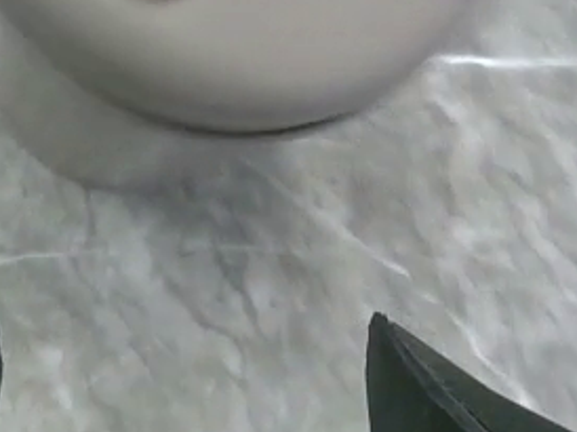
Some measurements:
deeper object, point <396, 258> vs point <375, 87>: Point <396, 258>.
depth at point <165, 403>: 0.29 m.
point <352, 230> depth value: 0.32 m.
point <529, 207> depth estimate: 0.34 m.
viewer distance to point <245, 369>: 0.30 m.
